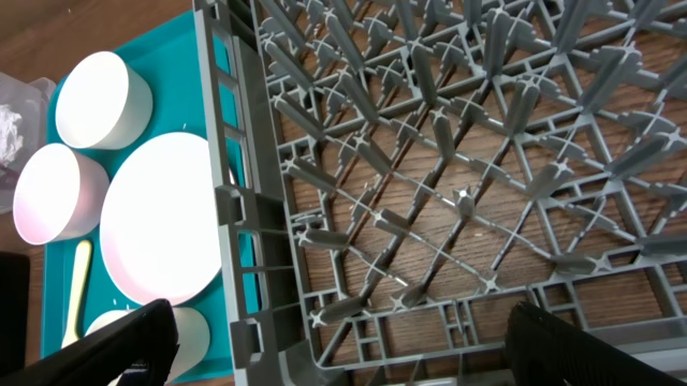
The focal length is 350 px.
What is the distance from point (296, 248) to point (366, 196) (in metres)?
0.080

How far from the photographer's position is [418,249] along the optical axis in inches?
11.39

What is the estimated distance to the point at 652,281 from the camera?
0.753 feet

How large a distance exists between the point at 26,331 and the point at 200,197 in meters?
0.316

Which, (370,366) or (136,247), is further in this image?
(136,247)

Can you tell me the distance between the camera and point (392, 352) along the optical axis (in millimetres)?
281

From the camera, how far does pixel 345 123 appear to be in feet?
1.057

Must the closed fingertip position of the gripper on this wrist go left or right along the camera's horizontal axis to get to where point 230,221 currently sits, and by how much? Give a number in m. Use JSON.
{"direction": "left", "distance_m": 0.080}

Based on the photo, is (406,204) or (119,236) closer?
(406,204)

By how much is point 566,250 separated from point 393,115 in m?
0.174

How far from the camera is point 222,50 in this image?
336mm

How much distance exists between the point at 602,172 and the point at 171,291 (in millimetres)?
406

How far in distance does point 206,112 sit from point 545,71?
269 millimetres

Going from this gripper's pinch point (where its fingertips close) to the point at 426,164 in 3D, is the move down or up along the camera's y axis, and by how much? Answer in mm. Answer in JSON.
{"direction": "up", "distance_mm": 58}

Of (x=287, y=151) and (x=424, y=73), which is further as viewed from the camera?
(x=287, y=151)

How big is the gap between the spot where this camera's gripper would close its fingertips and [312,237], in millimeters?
150

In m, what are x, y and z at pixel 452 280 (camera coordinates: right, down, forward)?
(0.089, 0.071, 0.277)

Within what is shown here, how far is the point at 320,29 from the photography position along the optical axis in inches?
14.22

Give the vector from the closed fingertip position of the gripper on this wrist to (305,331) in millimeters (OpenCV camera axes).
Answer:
(-30, 88, 208)

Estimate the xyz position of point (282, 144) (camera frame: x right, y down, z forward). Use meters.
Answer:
(-0.058, -0.047, 0.351)

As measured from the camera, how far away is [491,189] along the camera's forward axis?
0.918 feet

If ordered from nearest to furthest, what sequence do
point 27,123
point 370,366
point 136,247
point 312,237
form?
point 312,237
point 370,366
point 136,247
point 27,123

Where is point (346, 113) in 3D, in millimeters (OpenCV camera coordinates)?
(6, -75, 334)

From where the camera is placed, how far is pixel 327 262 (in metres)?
0.316

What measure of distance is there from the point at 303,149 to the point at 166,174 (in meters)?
0.175

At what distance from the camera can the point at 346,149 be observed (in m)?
0.316

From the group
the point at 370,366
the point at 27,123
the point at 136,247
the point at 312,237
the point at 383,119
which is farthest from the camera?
the point at 27,123
